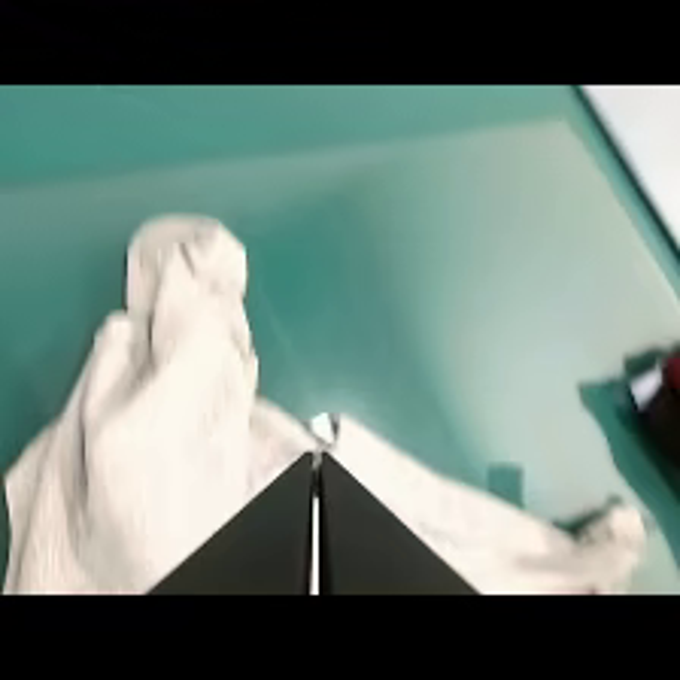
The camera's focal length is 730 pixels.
Checking: how far is point <34, 265> from point <113, 168>, in mm?
Answer: roughly 99 mm
What's the depth to point <122, 186>, in mm?
Answer: roughly 498 mm
Along the viewing direction, how far away is point <110, 295>, in mm?
Answer: roughly 456 mm
